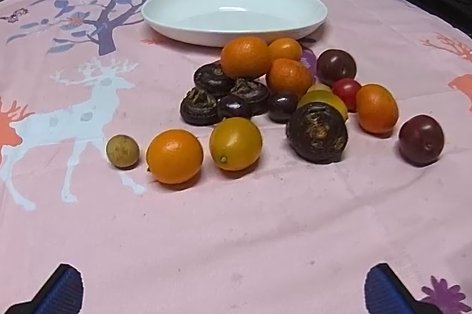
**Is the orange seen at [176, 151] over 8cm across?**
no

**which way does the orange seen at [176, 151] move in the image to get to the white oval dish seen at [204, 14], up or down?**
up

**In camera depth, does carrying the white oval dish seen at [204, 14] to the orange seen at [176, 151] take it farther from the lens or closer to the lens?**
closer

